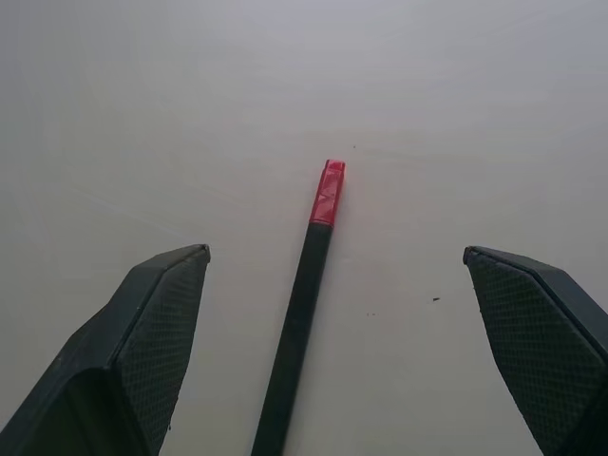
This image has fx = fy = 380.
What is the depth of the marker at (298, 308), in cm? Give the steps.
Physical span: about 1.0 cm
Opposite edges: (288, 306), (314, 312)
Span in pixels = sqrt((314 - 288)^2 + (312 - 306)^2) = 27 px
Distance from the camera = focal length * physical span / span in pixels = 380 * 1.0 / 27 = 14.1 cm
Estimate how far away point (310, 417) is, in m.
0.137
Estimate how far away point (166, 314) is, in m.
0.072
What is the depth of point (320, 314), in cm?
15.0
